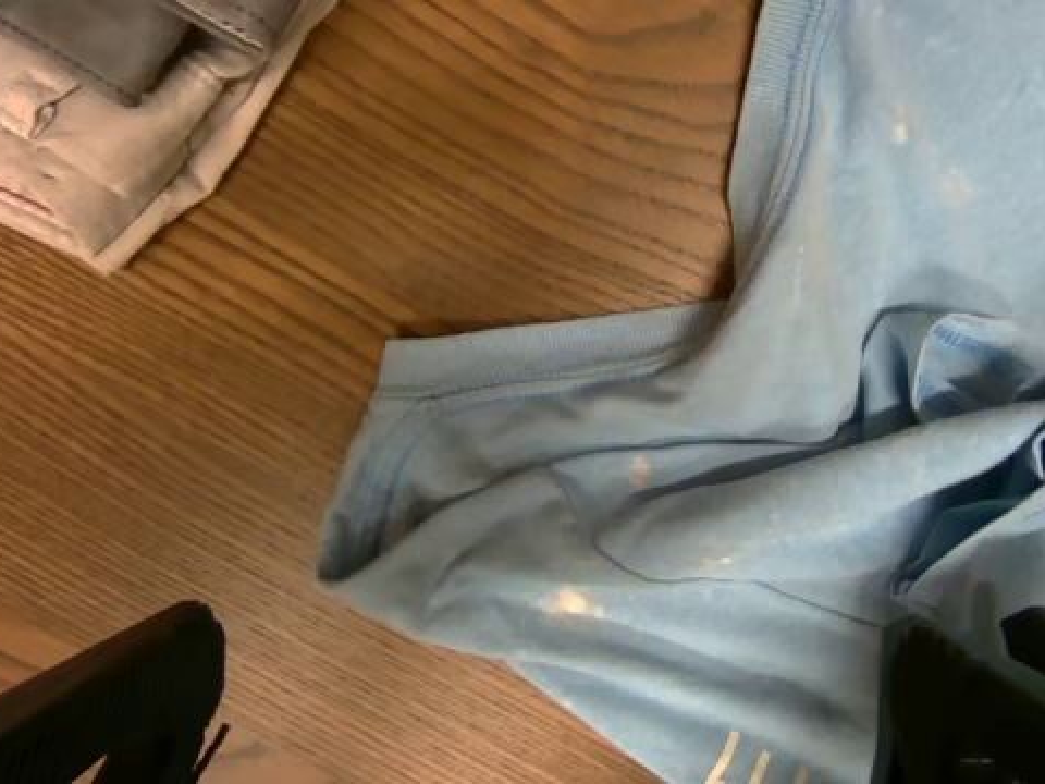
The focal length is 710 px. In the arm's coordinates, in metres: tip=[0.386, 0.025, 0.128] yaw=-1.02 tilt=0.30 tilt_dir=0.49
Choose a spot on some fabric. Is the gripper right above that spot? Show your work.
Fabric: pixel (662, 493)
Where the gripper would land: (551, 436)
Error right in the image ≈ 0.036 m
Error up in the image ≈ -0.018 m
Image right, in the arm's axes = (cos(yaw), sin(yaw)) = (cos(-1.02), sin(-1.02)) = (0.523, -0.852)
Image up, in the arm's axes = (-sin(yaw), cos(yaw)) = (0.852, 0.523)
Move = error right × image right + error up × image up = 0.036 × (0.523, -0.852) + (-0.018) × (0.852, 0.523) = (0.003, -0.040) m
New position = tip + move = (0.386, 0.025) + (0.003, -0.040) = (0.389, -0.015) m
Length of the move = √(0.003² + (-0.040)²) = 0.040 m
Lined up (within 0.02 m)? 0.040 ≥ 0.02, so no
